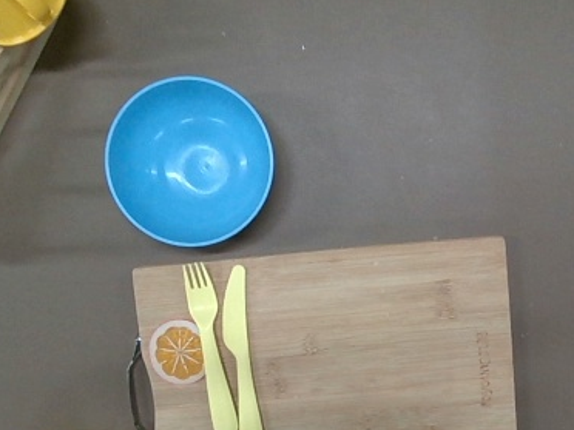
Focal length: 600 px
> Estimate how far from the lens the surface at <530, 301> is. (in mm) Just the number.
515
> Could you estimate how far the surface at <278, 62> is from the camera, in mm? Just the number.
542
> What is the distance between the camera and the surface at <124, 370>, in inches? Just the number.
21.8
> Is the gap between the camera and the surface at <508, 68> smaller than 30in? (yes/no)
yes
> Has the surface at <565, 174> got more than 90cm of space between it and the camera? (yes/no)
no
